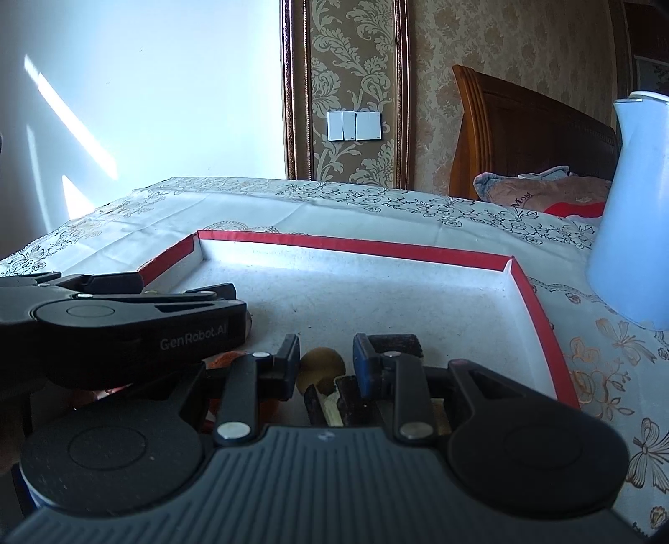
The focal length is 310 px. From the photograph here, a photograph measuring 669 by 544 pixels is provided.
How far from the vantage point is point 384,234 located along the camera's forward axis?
14.95 inches

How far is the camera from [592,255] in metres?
0.268

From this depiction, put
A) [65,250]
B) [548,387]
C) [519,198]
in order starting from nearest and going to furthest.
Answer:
[548,387] < [65,250] < [519,198]

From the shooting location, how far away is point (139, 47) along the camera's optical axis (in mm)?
630

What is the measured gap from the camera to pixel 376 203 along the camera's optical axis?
0.487 meters

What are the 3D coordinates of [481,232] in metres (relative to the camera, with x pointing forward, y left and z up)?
(0.378, -0.209, 0.043)

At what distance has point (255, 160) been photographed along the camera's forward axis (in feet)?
2.875

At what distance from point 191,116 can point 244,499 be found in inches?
37.55

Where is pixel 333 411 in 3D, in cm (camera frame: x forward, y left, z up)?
(12.7, -0.4, -6.5)

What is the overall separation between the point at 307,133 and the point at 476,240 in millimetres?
648

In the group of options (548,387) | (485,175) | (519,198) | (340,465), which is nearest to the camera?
(340,465)

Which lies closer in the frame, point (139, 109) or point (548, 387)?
point (548, 387)

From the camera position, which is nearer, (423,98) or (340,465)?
(340,465)

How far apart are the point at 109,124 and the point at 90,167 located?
147 millimetres

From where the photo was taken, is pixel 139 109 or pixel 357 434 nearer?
pixel 357 434

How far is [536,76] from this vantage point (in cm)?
105.5

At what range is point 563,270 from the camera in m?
0.285

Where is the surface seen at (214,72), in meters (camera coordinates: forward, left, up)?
(0.731, 0.318, 0.553)

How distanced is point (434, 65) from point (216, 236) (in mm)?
1050

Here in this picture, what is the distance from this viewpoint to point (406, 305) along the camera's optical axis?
244 millimetres

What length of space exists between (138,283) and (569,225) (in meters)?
0.595

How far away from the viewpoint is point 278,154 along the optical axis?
34.47 inches

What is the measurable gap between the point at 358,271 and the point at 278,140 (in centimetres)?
70.5
